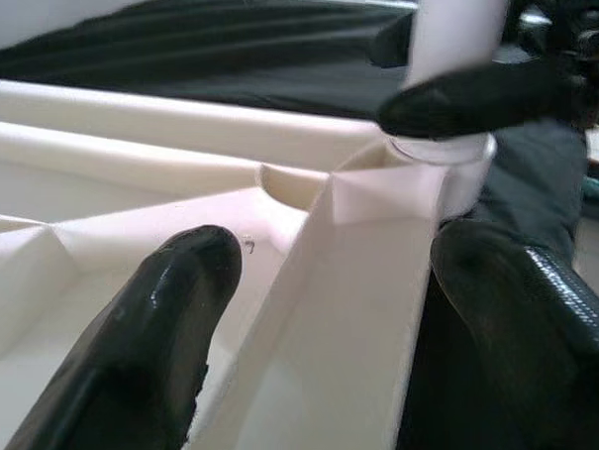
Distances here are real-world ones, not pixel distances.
**how far is it pixel 474,230 to pixel 474,237**
2 mm

**Which is closer to the camera if you compare pixel 589,315 and pixel 474,237?**
Pixel 589,315

**Pixel 177,336 is how far from the camera?**
64 mm

**Please report the distance between the lens and pixel 474,230.**
84 mm

**Depth estimate for pixel 313,210, please.**
185 mm

**Checking: how far is pixel 197,367 from my camera right now?**
73 mm

**So how far away from us is pixel 164,347 in this picture?**
61 mm

